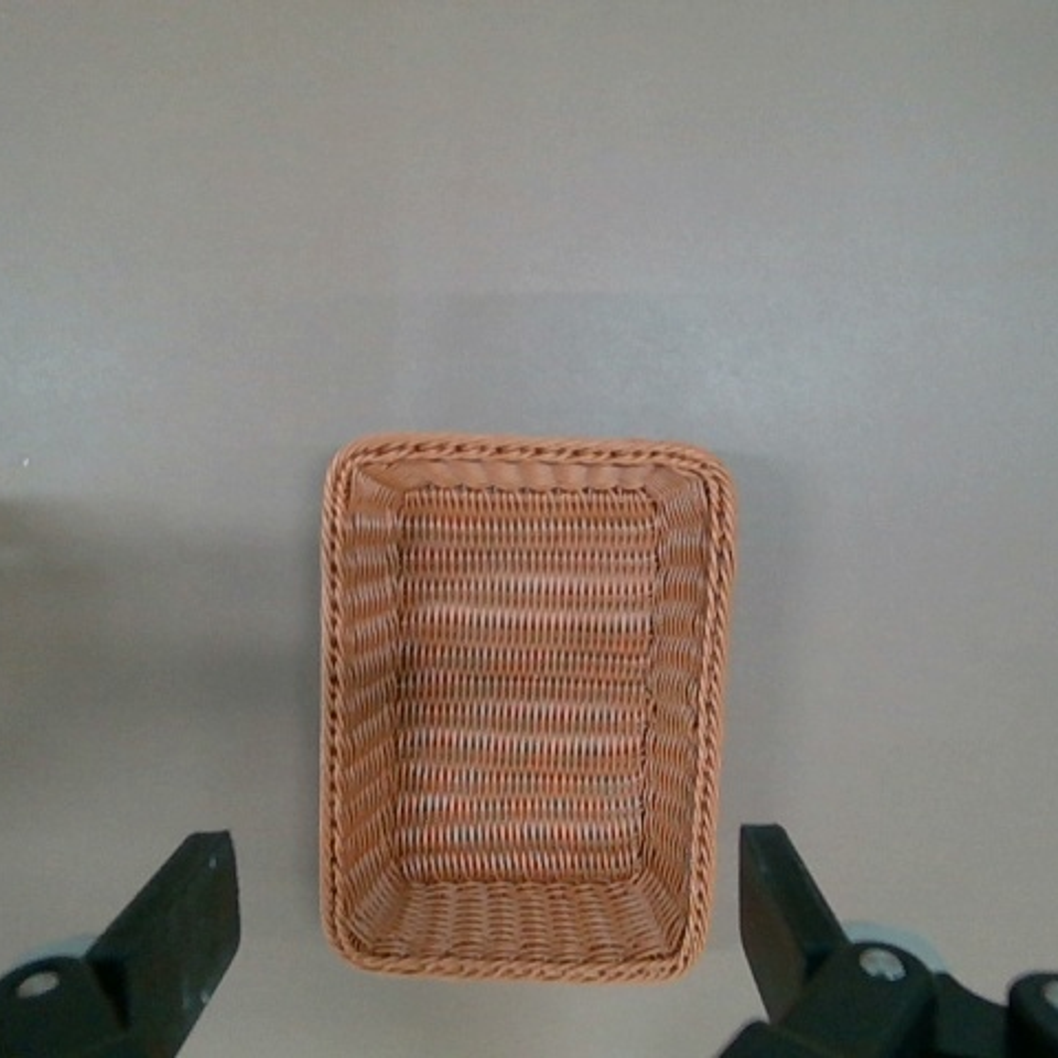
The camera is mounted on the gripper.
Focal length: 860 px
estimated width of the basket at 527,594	24.1 cm
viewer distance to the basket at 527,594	56.6 cm
